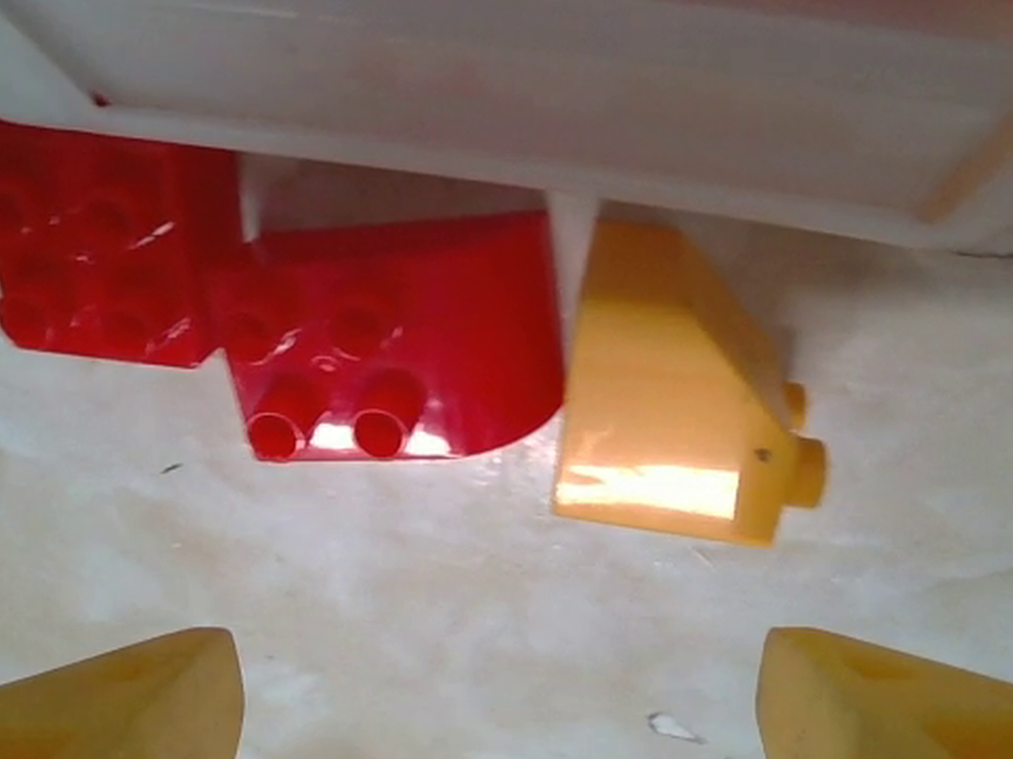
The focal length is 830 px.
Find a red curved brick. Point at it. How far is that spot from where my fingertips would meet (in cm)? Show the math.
Where the fingertips would meet: pixel (500, 668), depth ≈ 9.3 cm
Red curved brick: pixel (391, 359), depth ≈ 11.8 cm
Forward = object depth − fingertip depth = 11.8 − 9.3 = 2.5 cm
Right of the fingertips ≈ -1.5 cm
Down from the fingertips ≈ -3.5 cm
Straight-line distance = √(forward² + right² + down²) = √(2.5² + (-1.5)² + (-3.5)²) = 4.6 cm
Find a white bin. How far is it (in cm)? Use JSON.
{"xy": [516, 55], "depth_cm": 7.4}
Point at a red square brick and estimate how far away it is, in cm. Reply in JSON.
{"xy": [97, 254], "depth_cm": 11.7}
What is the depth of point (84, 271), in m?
0.118
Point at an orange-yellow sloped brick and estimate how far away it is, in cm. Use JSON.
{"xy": [674, 380], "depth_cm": 9.7}
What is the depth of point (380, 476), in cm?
15.0
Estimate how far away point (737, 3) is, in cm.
6.8
